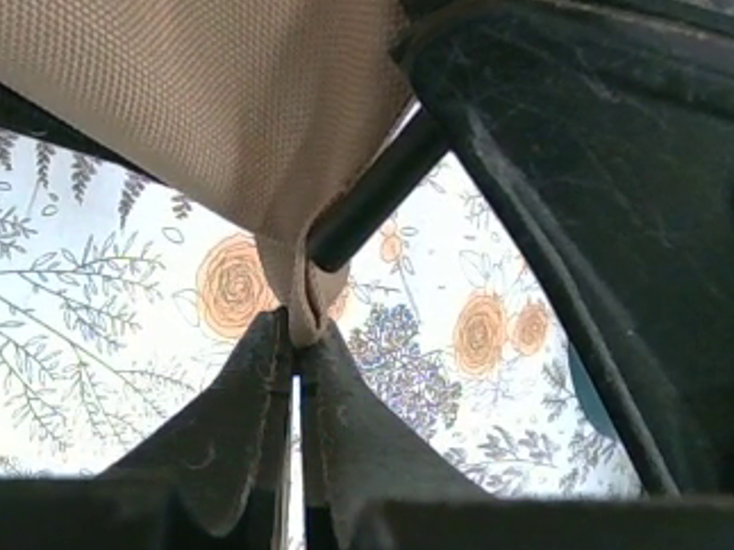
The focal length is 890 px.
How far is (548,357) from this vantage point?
47.5 centimetres

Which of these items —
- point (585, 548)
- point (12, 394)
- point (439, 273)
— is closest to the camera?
point (585, 548)

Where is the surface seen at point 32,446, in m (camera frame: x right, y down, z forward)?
(-0.106, 0.054, 0.276)

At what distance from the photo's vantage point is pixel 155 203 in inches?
11.64

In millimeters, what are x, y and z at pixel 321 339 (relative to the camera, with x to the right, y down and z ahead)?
(-7, 9, 129)

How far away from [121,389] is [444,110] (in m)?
0.229

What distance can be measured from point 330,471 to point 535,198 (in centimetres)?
3.7

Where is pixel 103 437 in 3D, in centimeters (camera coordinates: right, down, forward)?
(-8.8, 5.4, 29.4)

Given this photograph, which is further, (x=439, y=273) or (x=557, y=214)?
(x=439, y=273)

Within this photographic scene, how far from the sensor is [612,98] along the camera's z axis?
8.8cm

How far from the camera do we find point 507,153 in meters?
0.095

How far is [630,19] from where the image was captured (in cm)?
8.6

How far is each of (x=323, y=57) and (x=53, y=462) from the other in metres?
0.205

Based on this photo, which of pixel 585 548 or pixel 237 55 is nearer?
pixel 585 548

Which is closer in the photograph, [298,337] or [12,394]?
[298,337]

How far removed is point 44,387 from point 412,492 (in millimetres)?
221

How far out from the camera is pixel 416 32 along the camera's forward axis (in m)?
0.090

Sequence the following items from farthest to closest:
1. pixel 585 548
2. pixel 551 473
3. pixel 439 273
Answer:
pixel 551 473, pixel 439 273, pixel 585 548

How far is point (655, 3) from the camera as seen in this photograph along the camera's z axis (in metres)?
0.090

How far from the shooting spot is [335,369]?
11.6 cm

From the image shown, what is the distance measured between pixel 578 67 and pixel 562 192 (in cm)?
1.5

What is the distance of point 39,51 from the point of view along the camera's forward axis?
118mm
